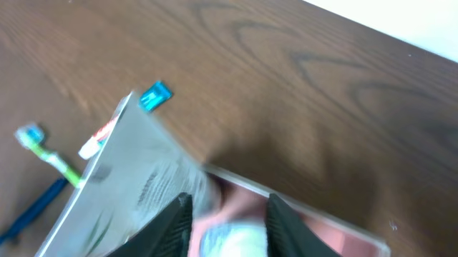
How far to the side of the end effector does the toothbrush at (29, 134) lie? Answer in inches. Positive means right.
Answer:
-11.8
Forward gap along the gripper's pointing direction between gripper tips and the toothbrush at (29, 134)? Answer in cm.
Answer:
23.6
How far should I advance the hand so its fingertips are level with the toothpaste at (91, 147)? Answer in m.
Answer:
0.200
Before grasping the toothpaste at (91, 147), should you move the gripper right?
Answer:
No.
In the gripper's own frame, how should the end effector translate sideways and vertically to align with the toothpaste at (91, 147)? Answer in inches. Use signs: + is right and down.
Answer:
[-7.3, 3.3]
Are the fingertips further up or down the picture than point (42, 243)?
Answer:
Up.
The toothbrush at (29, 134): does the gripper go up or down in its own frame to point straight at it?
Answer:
down
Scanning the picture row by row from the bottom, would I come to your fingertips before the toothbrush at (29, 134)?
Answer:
Yes.
